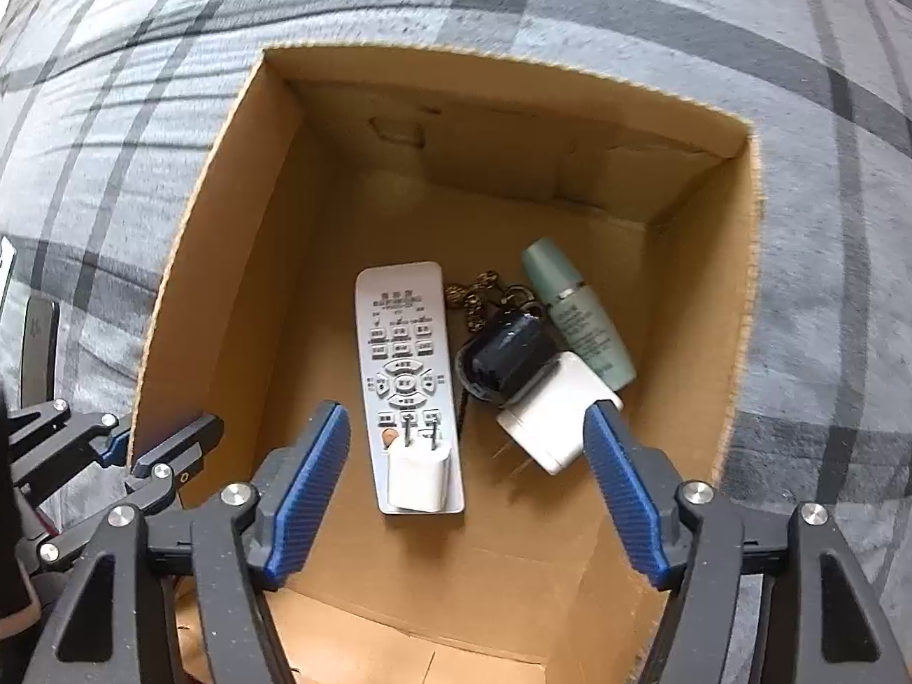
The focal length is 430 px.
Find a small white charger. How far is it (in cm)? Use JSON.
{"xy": [416, 477], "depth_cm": 18.7}
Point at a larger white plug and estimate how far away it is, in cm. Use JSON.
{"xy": [558, 418], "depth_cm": 20.0}
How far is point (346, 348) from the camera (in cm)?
24.3
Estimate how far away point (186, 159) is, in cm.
28.6
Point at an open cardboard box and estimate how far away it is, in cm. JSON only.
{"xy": [211, 257], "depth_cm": 16.4}
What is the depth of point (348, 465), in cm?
23.1
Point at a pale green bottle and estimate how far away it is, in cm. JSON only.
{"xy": [575, 310], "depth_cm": 21.2}
